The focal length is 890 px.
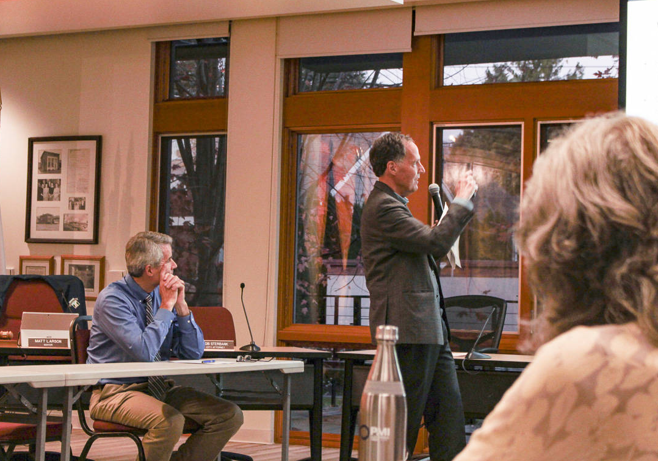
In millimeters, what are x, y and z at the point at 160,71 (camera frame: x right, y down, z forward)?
(-1390, -1309, 7293)

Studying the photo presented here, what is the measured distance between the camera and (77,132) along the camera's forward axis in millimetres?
7414

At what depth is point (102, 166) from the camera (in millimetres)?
7295

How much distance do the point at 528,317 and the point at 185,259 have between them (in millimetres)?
2842

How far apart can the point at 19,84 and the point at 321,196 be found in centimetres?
293

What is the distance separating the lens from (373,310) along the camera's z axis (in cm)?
369

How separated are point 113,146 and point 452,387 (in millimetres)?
4426

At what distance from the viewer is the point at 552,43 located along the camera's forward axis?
20.1 ft

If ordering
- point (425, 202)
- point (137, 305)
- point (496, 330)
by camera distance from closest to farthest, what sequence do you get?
point (137, 305) → point (496, 330) → point (425, 202)

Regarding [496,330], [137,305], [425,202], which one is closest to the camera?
[137,305]

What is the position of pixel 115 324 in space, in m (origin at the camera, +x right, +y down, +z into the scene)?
(-0.91, 0.40, 3.77)

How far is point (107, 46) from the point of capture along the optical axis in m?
7.36

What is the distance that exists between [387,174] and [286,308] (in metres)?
3.10

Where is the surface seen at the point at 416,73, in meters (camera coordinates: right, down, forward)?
(0.63, -1.13, 6.42)

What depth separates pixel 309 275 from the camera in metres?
6.82

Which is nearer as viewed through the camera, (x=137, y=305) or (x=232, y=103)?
(x=137, y=305)

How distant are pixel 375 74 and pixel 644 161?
5857mm

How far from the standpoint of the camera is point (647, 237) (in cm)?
87

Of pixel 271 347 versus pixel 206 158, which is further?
pixel 206 158

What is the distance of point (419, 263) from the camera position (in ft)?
12.1

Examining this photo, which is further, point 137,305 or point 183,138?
point 183,138

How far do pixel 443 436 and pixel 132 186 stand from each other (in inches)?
167

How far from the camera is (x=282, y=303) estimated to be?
6772 mm
